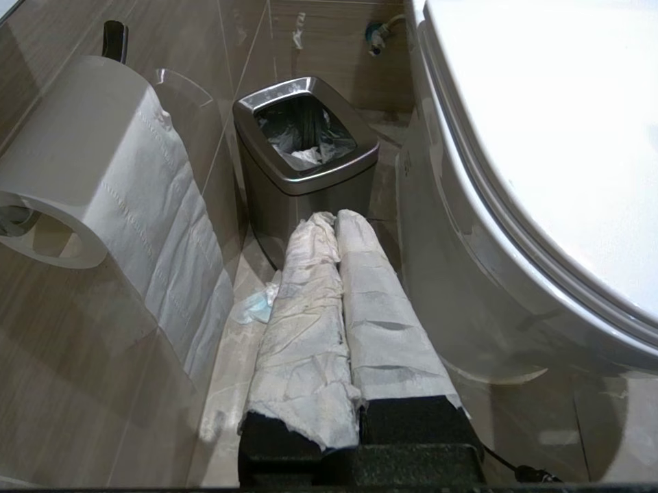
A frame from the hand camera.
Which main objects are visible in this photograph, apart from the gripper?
Toilet, waste bin, toilet paper roll
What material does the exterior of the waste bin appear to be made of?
Shiny metal
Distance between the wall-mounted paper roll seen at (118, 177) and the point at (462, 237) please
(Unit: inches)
around 14.4 inches
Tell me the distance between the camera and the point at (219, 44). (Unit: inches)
around 25.1 inches
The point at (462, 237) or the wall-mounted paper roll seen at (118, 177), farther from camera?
the point at (462, 237)
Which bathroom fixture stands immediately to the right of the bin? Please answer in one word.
Toilet
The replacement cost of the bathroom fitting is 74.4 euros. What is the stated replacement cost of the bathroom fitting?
74.4 euros
